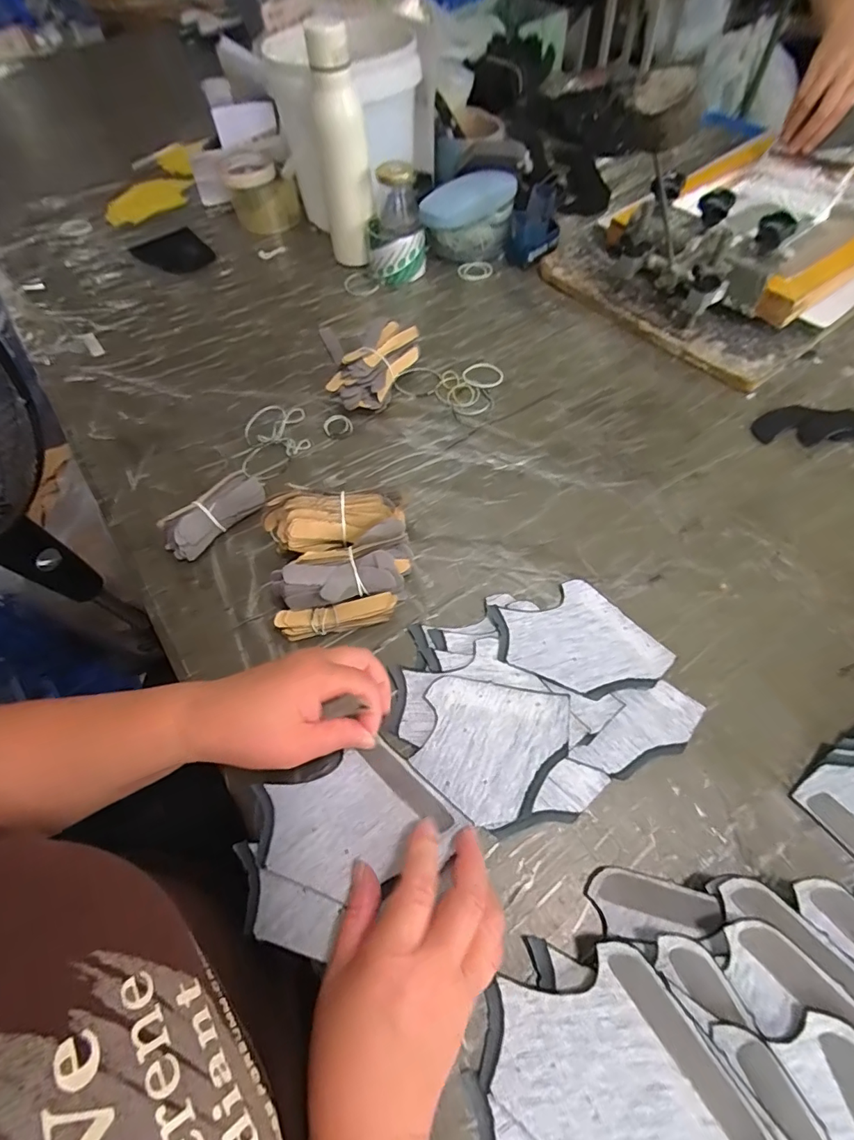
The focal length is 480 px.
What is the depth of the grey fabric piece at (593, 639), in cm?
39.6
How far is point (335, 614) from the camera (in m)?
0.398
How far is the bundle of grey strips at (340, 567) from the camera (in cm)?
41.4
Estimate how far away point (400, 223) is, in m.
0.636
